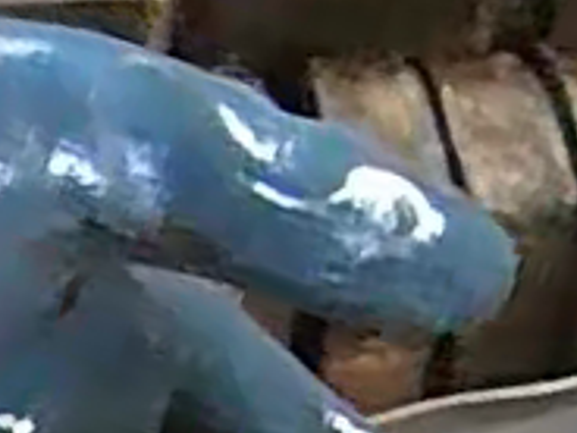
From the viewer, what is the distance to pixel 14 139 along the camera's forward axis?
24.7 cm

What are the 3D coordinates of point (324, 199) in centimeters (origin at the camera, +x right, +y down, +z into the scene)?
(0.5, -0.2, 25.5)

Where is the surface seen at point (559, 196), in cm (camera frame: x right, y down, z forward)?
(14.3, -1.1, 98.3)

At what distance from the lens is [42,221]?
0.840 ft

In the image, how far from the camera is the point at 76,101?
24.7 cm

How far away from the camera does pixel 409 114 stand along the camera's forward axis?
3.256ft

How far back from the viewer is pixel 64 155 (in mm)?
251

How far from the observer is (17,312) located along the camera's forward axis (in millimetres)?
265

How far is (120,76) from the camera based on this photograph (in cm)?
25.0

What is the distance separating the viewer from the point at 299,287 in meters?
0.27

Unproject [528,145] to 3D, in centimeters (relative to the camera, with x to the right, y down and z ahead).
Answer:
(12.8, -3.8, 99.5)

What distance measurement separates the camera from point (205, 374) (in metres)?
0.31

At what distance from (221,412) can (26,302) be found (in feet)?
0.21
